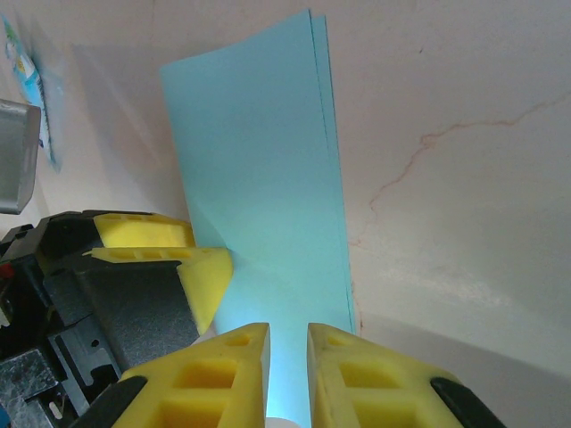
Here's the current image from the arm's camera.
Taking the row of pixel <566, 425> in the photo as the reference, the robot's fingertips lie above it.
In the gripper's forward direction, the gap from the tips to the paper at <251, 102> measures 3 inches.
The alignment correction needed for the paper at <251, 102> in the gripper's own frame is 1 inch left and 2 inches up.
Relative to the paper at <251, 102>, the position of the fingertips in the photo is lower.
